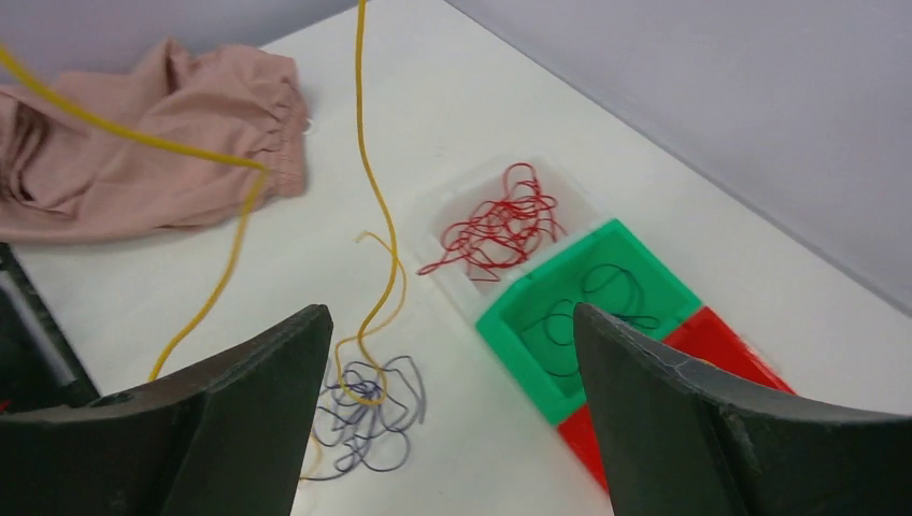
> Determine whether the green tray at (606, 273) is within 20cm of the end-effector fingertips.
No.
